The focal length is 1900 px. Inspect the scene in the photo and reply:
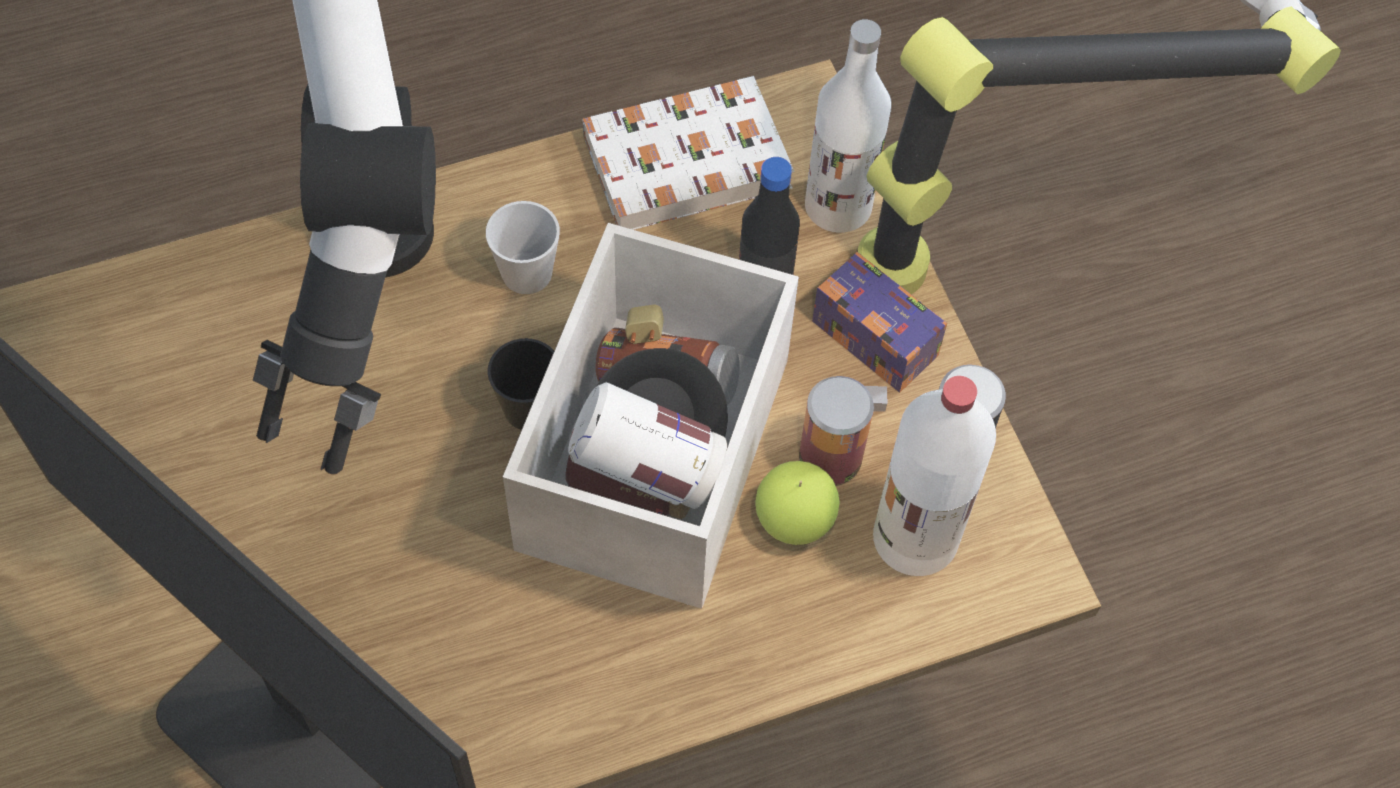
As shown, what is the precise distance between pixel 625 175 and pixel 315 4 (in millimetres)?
585

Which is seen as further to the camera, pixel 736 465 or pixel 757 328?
pixel 757 328

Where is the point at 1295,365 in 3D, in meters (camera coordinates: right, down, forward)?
(0.930, -0.045, 2.963)

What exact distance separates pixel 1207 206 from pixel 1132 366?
0.341m

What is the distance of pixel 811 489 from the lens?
1.877 metres

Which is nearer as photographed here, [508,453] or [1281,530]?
[508,453]

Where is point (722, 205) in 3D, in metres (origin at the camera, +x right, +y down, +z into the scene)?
(0.025, -0.211, 2.127)

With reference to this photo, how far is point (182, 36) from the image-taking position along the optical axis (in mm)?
3217

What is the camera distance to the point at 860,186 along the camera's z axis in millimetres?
2042

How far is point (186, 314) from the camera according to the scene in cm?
204.3

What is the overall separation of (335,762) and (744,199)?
30.23 inches

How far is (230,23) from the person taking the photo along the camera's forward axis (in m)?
3.233

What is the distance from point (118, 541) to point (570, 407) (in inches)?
18.40

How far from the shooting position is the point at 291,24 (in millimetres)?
3235

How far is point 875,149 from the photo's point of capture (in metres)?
1.993

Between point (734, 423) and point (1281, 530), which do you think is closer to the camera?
point (734, 423)

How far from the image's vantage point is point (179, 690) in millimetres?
1831
